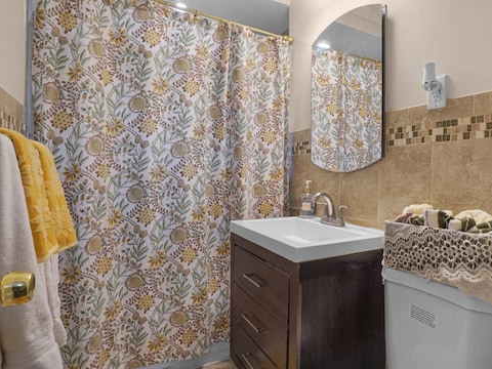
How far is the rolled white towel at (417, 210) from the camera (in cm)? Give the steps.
Opposite edges: (402, 209), (432, 208)
Real span: about 11.3 cm
Span in pixels = sqrt((432 - 402)^2 + (209 - 208)^2) = 30 px
Focal length: about 300 px
Distance = focal length * real span / span in pixels = 300 * 11.3 / 30 = 113.0 cm
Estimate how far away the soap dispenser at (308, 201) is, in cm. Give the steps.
Opposite edges: (308, 180), (307, 217)
Real span: about 23.5 cm
Span in pixels = sqrt((308 - 307)^2 + (217 - 180)^2) = 37 px
Distance = focal length * real span / span in pixels = 300 * 23.5 / 37 = 190.5 cm
